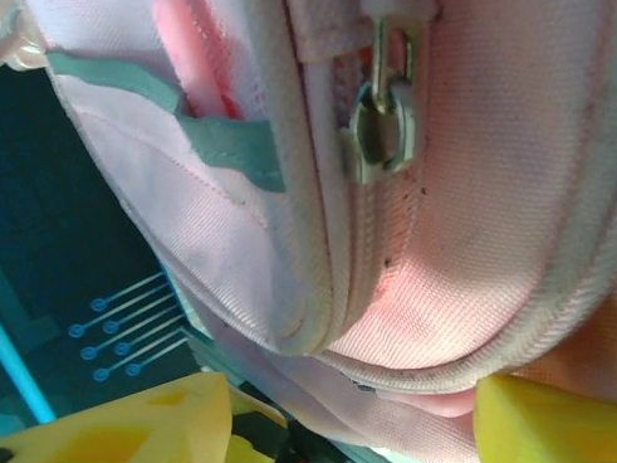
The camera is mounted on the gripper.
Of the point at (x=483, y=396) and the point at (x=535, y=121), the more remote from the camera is the point at (x=483, y=396).
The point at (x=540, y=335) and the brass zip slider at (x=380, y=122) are 1.6 inches apart.
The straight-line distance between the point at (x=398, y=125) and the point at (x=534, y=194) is 0.8 inches.
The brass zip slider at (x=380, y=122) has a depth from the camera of 2.6 inches.
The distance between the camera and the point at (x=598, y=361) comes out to 3.0 inches.
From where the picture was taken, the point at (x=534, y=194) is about 2.5 inches away.
